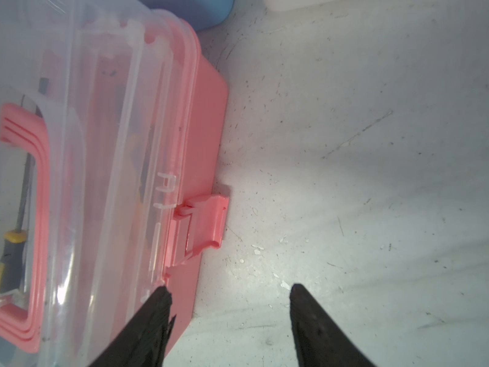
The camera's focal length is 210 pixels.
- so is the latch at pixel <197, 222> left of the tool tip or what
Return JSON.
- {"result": true}
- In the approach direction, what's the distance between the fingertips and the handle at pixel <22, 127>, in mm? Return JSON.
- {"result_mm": 47}
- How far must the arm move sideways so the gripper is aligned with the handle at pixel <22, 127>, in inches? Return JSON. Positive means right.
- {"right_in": -4.4}
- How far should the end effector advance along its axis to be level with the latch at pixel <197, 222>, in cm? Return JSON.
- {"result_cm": 7.0}
